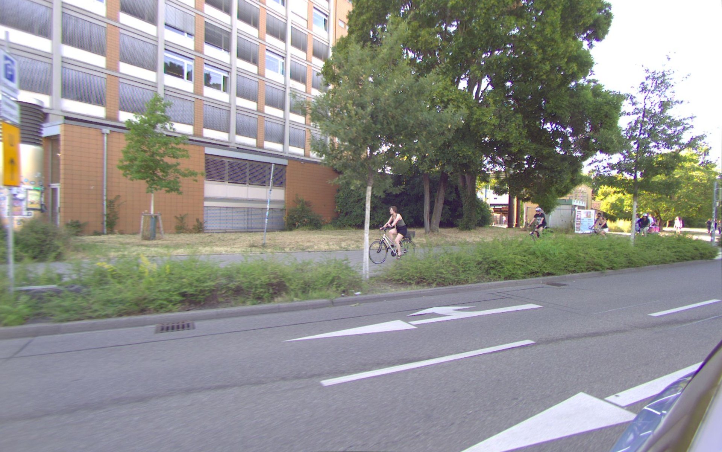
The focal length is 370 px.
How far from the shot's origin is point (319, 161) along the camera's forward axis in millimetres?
8796

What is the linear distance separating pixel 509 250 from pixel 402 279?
3.21m

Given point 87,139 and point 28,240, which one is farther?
point 87,139

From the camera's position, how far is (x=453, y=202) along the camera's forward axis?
3170cm

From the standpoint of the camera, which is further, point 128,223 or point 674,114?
point 128,223

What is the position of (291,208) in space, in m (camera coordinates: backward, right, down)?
(-25.16, -4.33, -0.88)

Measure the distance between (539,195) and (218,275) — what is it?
2418 cm

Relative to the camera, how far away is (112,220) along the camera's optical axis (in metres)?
17.7

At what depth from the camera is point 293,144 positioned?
42510 millimetres

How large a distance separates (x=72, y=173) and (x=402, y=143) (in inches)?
634

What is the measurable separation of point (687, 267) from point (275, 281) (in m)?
13.8

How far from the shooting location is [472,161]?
17.9 m

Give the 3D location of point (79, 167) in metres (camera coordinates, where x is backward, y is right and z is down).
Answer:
(-16.75, -12.42, -2.36)

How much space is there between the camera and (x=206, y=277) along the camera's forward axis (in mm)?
6752

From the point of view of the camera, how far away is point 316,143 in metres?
8.68

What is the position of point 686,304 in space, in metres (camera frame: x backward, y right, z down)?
(-6.96, 6.15, 1.49)

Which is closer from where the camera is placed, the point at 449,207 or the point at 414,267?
the point at 414,267

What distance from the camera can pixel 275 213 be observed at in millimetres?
24887

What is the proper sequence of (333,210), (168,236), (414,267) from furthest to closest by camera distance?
(333,210) > (168,236) > (414,267)

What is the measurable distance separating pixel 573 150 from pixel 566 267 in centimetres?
1330

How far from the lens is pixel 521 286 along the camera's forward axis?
28.9ft

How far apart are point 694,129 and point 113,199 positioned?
2354 cm

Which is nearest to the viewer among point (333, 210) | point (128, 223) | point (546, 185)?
point (128, 223)
